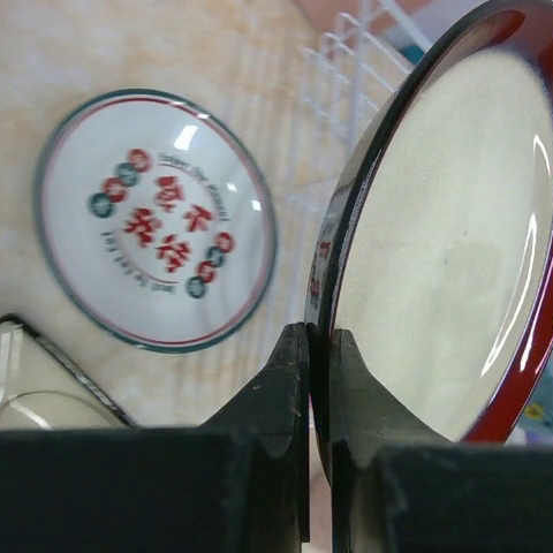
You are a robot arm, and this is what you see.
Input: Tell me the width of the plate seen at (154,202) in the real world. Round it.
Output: Somewhere near 21 centimetres.
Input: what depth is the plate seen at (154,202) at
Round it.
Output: Looks like 39 centimetres.
